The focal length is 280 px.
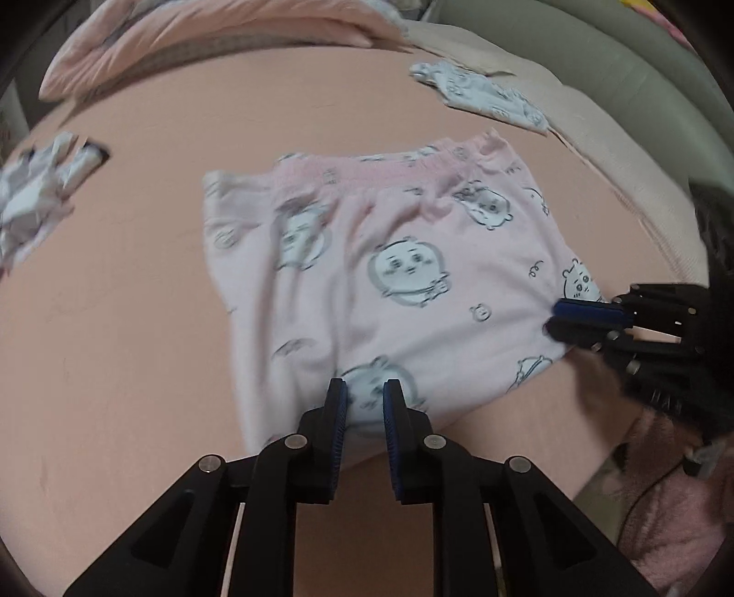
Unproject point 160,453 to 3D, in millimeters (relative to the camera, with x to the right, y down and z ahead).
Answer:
(-87, 60, 87)

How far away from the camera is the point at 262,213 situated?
14.8 centimetres

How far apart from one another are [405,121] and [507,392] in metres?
0.26

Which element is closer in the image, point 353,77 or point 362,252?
point 362,252

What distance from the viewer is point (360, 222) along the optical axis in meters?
0.15

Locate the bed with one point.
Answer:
[114,331]

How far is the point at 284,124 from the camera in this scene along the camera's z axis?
8.16 inches

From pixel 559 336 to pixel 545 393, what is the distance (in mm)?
35

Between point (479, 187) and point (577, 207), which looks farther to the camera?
point (577, 207)

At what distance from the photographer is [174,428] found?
94 mm

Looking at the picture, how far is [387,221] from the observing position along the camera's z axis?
0.504 ft

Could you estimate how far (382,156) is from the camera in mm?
179

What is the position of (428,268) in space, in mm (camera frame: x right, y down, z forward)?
(35, -25, 146)

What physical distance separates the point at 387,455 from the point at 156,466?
0.340 feet

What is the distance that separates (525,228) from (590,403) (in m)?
0.13

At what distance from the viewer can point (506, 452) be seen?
0.387 ft

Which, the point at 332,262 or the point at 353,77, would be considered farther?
the point at 353,77

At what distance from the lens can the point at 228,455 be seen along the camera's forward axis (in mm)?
94
